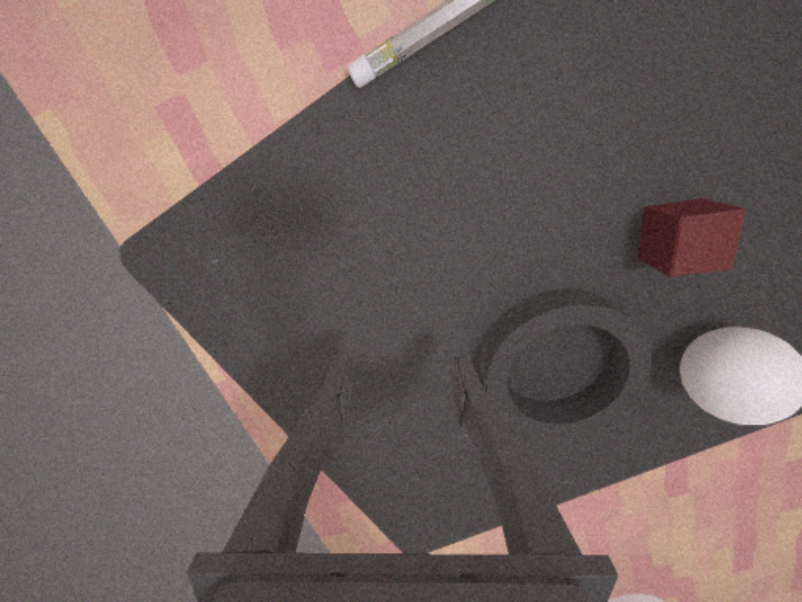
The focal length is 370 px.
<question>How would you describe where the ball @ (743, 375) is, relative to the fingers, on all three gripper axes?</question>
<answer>18.8 centimeters right / 0.7 centimeters down / 0.7 centimeters forward</answer>
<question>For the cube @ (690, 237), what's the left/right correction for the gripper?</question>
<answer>14.6 centimeters right</answer>
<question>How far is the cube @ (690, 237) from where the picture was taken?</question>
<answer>19.0 centimeters</answer>
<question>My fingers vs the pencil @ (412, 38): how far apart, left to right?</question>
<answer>0.4 centimeters right</answer>
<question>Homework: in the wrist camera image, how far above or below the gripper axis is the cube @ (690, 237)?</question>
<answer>6.6 centimeters up</answer>
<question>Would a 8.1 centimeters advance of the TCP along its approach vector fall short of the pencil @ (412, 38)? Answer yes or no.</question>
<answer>no</answer>
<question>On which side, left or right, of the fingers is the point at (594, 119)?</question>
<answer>right</answer>
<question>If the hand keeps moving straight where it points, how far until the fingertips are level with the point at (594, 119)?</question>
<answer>5.4 centimeters</answer>
